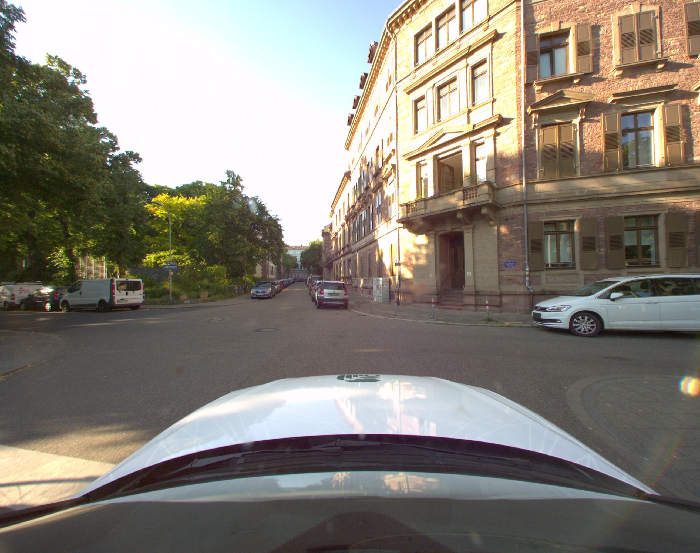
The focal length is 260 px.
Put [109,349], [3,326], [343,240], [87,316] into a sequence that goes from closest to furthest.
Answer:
1. [109,349]
2. [3,326]
3. [87,316]
4. [343,240]

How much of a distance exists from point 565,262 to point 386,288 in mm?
9275

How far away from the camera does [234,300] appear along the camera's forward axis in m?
22.0

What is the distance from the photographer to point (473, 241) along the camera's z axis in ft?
40.4

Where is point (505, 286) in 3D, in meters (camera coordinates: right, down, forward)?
(6.58, 0.50, 11.46)

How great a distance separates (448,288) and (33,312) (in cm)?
2608

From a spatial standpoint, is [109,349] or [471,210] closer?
[109,349]

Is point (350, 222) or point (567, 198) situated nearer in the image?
point (567, 198)

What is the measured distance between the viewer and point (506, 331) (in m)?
7.97

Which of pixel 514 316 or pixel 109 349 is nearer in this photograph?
pixel 109 349

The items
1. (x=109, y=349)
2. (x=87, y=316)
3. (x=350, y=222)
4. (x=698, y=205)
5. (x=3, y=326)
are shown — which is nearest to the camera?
(x=109, y=349)

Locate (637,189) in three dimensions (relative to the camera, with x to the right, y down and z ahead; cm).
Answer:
(1076, -322, 999)

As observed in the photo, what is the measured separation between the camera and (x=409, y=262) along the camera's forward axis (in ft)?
49.5

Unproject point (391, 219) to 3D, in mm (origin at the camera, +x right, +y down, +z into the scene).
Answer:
(2385, -3555, 16890)

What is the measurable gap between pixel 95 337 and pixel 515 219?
51.6 feet

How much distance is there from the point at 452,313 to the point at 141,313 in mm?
16145

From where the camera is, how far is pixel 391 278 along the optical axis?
1712 centimetres

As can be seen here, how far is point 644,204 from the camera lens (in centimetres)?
996

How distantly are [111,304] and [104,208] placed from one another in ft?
19.3

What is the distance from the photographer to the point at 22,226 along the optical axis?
54.5 ft

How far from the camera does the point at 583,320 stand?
7.15 m

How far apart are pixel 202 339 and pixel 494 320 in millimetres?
9706

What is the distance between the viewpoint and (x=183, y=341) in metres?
6.97
